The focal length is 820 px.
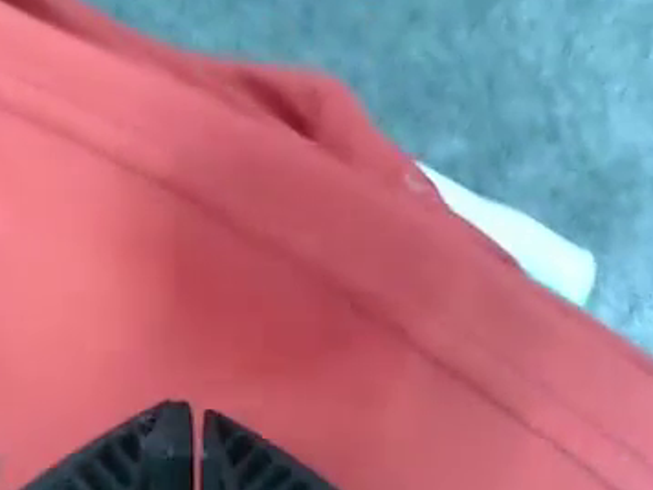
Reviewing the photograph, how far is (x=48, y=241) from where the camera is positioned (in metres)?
0.146

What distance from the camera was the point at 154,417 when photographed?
0.127 metres

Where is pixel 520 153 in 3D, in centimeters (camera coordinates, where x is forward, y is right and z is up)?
(20.7, 4.6, 2.2)

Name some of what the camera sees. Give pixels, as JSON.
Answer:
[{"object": "red shirt", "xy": [199, 312]}]

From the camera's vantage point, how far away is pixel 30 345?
5.81 inches

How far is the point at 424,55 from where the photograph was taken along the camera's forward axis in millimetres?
200

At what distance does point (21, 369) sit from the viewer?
147 millimetres

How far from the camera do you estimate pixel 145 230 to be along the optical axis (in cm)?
14.7

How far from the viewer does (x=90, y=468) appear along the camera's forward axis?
11.1 cm

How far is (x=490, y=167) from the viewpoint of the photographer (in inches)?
8.10

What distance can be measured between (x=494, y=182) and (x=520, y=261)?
32mm

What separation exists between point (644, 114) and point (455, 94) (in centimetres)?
4.9

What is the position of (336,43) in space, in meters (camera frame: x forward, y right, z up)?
(0.195, 0.002, 0.047)
